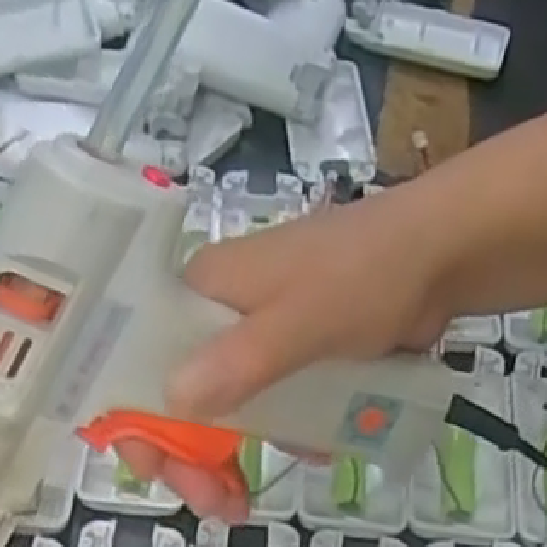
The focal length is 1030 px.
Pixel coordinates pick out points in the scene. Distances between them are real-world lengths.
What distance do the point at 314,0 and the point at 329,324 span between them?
13.85 inches

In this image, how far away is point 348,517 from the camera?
41.8cm

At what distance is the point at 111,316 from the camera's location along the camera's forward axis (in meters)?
0.32

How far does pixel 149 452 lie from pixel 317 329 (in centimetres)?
7.6

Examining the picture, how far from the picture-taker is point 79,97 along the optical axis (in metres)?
0.53

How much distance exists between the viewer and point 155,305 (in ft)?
1.04

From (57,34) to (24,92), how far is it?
0.125 ft

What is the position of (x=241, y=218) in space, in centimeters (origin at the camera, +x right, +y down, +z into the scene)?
(-1.7, -2.8, 53.1)

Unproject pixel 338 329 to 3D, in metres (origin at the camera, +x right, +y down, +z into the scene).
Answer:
(0.020, 0.018, 0.323)

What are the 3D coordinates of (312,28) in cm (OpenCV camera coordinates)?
(2.2, -14.0, 59.3)

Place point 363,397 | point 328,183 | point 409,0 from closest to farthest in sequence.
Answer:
point 363,397, point 328,183, point 409,0

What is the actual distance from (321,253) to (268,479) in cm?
13.0

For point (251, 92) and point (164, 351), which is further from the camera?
point (251, 92)

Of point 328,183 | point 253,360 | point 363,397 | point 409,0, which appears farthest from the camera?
point 409,0

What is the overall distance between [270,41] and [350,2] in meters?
0.11

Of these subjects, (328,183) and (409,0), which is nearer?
(328,183)

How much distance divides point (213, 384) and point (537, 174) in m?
0.14

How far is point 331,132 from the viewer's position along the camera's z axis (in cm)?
58.1

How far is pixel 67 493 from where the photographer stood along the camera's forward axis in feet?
1.36

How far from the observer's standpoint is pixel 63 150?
300 millimetres

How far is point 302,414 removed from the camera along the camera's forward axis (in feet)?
1.14

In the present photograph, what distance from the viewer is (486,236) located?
0.34 m

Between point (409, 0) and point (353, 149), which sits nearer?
point (353, 149)
